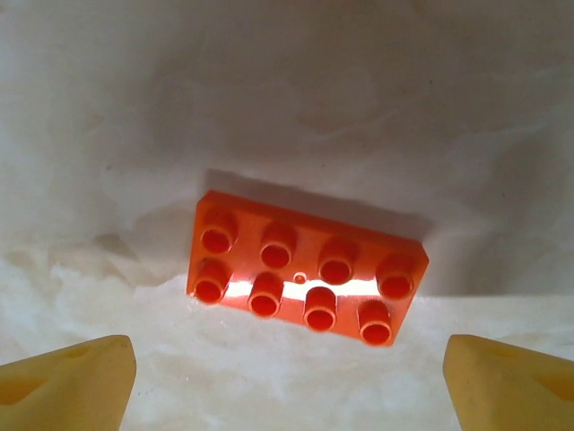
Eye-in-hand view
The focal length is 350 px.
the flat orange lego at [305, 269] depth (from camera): 10cm
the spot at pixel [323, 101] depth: 9cm
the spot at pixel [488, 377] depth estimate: 7cm
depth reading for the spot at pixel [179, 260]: 11cm
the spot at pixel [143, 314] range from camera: 12cm
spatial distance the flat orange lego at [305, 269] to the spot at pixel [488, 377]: 5cm
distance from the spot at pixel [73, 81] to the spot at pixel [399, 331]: 12cm
